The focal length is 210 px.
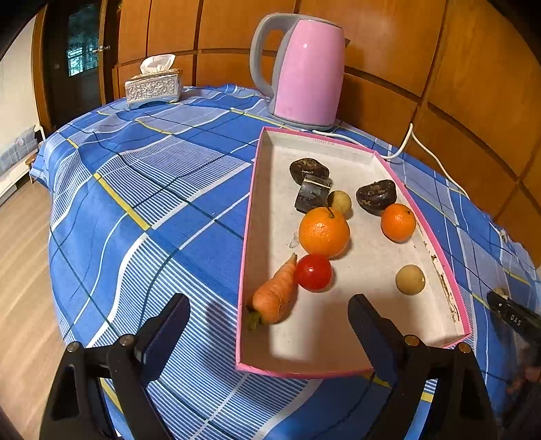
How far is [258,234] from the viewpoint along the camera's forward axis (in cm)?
17.3

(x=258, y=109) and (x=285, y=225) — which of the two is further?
(x=258, y=109)

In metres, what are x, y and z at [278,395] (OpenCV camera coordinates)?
(0.005, 0.115, 0.105)

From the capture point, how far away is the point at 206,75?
63.7cm

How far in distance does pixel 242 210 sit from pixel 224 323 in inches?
4.19

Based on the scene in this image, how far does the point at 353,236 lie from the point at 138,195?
0.23 metres

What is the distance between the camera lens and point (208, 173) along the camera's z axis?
24.0 cm

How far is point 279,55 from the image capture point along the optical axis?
31.8 cm

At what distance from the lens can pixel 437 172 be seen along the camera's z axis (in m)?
0.42

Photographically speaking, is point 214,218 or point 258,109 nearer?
point 214,218

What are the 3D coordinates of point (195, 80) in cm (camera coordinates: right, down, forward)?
(-28.9, -55.8, 66.7)

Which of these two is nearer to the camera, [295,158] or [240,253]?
[240,253]

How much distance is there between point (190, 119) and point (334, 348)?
45.5cm

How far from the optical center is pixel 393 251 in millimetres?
189

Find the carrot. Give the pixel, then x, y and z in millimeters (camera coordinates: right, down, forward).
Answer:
(275, 293), at (3, 43, 121)

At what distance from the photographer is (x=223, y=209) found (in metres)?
0.20

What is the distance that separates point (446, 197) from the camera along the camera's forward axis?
1.140 ft

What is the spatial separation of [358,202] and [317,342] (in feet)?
0.56
